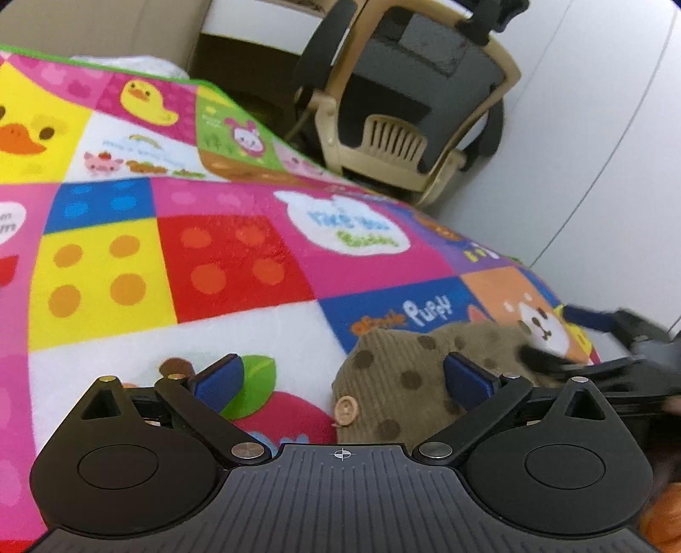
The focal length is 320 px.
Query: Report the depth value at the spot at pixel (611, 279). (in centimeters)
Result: Estimated at 51.5cm.
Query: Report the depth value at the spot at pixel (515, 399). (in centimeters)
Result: Estimated at 7.8cm.
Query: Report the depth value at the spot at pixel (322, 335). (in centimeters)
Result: Estimated at 19.9cm.
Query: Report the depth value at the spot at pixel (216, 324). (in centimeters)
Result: Estimated at 16.9cm.
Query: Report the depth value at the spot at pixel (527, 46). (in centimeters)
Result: Estimated at 66.9cm.
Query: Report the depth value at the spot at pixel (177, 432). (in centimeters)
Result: Estimated at 6.2cm.
